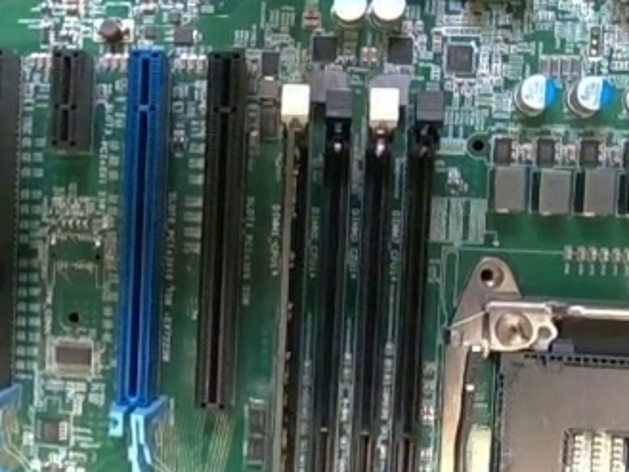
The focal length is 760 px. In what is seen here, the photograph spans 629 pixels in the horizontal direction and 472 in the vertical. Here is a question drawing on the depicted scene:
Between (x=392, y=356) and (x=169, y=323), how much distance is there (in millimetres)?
58

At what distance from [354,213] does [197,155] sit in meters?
0.04

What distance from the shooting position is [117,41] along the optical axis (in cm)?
19.4

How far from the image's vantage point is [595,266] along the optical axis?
7.65 inches

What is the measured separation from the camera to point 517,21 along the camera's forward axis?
0.633 feet

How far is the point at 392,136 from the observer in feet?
0.60

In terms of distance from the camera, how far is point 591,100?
0.18 meters

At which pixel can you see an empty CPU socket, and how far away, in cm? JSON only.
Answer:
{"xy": [603, 432], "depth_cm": 19.5}

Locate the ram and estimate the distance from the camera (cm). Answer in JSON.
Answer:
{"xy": [293, 346], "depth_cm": 19.4}

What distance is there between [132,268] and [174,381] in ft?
0.11

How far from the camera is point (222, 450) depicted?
197 millimetres

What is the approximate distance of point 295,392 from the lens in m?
0.20

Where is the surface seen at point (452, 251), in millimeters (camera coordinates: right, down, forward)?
(34, 4, 195)

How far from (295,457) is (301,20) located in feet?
0.37

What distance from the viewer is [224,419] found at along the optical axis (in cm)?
19.7

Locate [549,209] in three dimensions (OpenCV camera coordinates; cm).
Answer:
(5.6, -0.6, 18.7)
